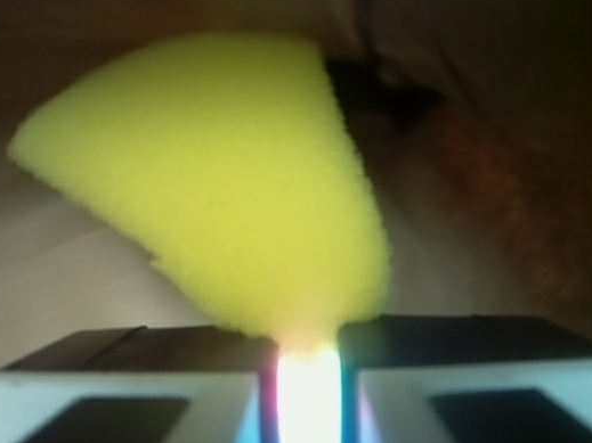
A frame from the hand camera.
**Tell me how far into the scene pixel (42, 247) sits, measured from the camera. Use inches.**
4.0

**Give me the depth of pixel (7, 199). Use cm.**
9.7

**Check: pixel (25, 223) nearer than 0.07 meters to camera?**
no

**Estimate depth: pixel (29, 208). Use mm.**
100

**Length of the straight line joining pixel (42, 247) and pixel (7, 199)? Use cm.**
1.6

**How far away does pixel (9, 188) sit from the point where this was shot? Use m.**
0.097

